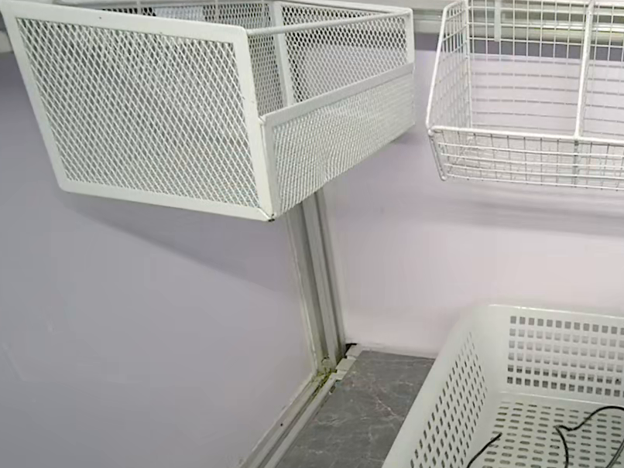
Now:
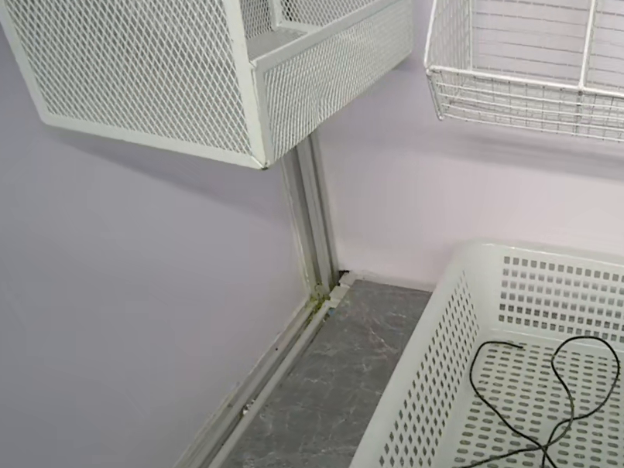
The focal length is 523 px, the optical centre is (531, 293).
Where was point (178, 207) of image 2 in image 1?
[187, 278]
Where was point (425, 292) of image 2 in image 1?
[431, 358]
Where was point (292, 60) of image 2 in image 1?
[300, 120]
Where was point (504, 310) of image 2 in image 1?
[512, 372]
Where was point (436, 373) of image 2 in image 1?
[444, 434]
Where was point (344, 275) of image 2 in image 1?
[350, 348]
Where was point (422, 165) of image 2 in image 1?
[427, 232]
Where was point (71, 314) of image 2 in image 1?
[74, 382]
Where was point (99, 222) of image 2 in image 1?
[109, 290]
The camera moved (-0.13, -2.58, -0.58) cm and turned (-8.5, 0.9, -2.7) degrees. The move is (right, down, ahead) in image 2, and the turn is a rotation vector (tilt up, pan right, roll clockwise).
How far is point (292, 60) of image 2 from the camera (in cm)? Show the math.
Match in image 1: (300, 120)
Lens distortion: small, but non-square pixels can throw off triangulation
Depth ≈ 31.3 cm
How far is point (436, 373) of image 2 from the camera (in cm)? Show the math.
Match in image 1: (444, 434)
Lens distortion: small, but non-square pixels can throw off triangulation
Depth ≈ 49.0 cm
